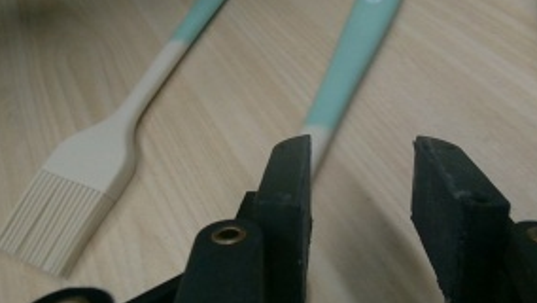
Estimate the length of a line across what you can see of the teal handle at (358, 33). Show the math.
True size ≈ 1.4 cm
Edge pixels: (345, 27), (378, 42)
Size in pixels = √((378 - 345)² + (42 - 27)²) = 36 px
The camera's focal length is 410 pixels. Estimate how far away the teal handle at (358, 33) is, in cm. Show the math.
Distance from the camera = focal length × true size / size in pixels = 410 × 1.4 / 36 = 15.9 cm
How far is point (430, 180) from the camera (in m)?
0.084
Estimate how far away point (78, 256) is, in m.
0.135
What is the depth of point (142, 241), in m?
0.135
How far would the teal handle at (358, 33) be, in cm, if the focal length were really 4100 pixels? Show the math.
Distance from the camera = focal length × true size / size in pixels = 4100 × 1.4 / 36 = 159.4 cm
